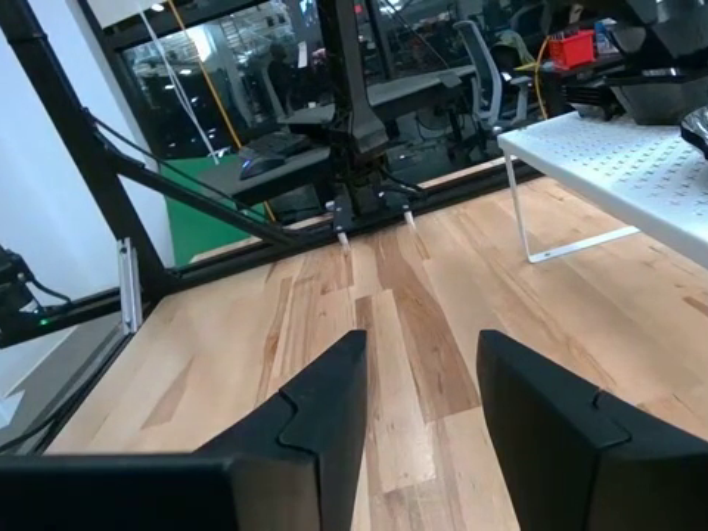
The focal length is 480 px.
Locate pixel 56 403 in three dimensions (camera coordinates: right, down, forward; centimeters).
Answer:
(-33.0, 15.4, 55.2)

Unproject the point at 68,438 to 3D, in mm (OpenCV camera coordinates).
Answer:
(-280, 171, 487)

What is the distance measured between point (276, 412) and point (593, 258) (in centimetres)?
46.4

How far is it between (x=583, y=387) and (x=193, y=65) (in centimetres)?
390.6

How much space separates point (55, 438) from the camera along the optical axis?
1.631 feet

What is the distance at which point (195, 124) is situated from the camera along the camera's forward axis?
3654mm

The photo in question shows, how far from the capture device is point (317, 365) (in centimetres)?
8.6

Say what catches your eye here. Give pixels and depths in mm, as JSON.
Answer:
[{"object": "stand", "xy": [670, 192], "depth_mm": 223}]

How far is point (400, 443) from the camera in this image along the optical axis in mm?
329

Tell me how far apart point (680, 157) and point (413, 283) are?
0.319 metres

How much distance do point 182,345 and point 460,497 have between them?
0.426m

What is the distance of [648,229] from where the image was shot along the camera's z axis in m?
0.217

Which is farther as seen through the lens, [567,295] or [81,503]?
[567,295]

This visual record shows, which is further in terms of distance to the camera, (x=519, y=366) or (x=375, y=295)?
(x=375, y=295)

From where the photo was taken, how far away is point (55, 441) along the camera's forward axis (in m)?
0.490

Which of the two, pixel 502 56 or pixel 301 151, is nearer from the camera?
pixel 301 151

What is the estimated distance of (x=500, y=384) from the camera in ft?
0.286

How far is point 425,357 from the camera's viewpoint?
1.341 ft
